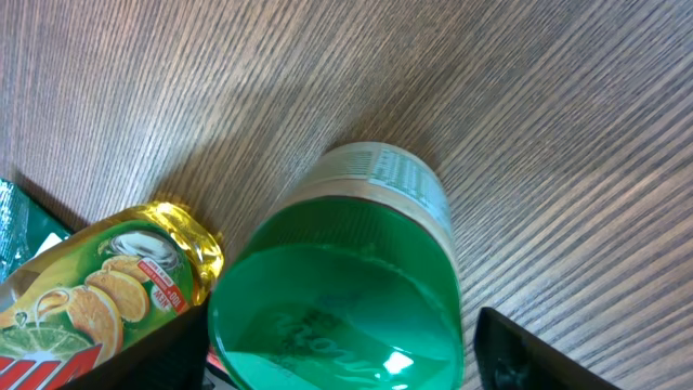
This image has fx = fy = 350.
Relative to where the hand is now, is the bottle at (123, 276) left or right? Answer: Left.
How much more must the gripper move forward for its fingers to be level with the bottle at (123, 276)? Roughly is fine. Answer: 4cm.
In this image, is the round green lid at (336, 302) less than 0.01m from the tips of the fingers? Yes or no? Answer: No.
